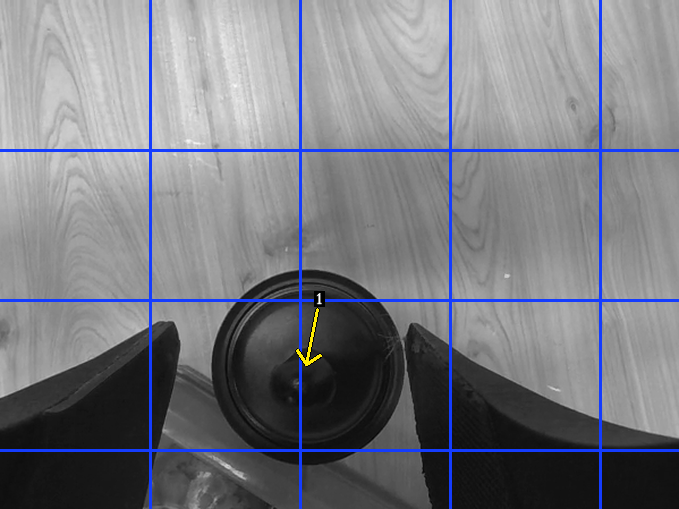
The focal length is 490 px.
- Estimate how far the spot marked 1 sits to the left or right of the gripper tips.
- right: 0.006 m
